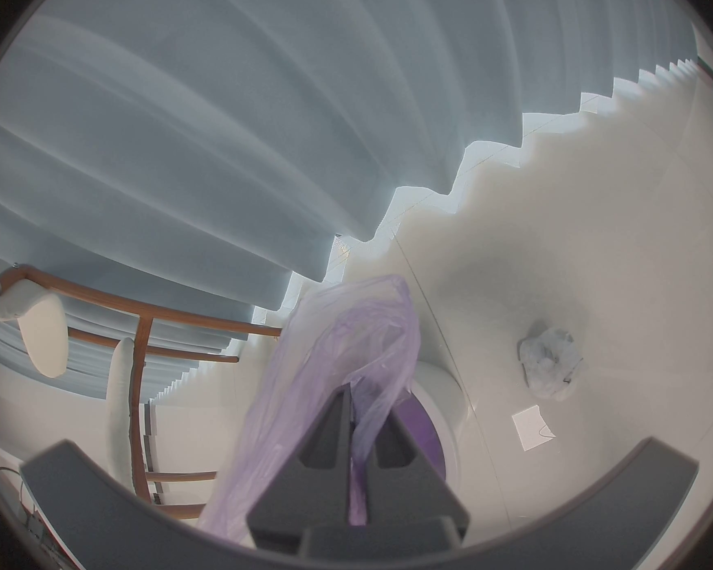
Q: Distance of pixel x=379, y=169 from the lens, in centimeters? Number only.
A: 41.2
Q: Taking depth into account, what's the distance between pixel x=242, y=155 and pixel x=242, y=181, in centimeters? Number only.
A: 7.4
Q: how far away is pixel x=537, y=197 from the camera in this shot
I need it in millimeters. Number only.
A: 309
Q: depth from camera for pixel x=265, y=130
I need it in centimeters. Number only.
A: 23.0
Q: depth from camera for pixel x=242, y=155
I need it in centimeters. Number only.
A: 27.1
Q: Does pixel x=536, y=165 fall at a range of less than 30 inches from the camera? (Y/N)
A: Y.
